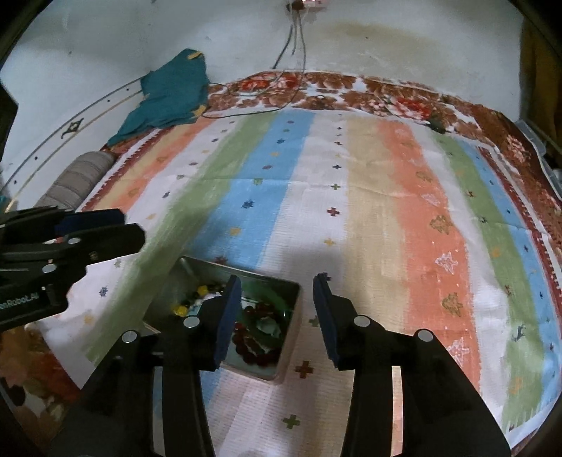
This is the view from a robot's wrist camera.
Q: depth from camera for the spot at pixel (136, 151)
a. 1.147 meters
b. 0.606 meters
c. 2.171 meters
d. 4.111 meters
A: b. 0.606 meters
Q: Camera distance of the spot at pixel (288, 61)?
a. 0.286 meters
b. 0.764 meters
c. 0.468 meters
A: b. 0.764 meters
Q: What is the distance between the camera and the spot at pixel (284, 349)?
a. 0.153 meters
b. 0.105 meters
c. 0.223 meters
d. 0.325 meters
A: a. 0.153 meters
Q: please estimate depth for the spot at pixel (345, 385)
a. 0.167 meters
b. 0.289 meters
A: a. 0.167 meters
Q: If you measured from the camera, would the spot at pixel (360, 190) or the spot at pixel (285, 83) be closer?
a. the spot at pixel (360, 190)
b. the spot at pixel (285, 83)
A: a. the spot at pixel (360, 190)
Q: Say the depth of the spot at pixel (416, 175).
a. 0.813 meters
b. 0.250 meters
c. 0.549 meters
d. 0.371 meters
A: d. 0.371 meters
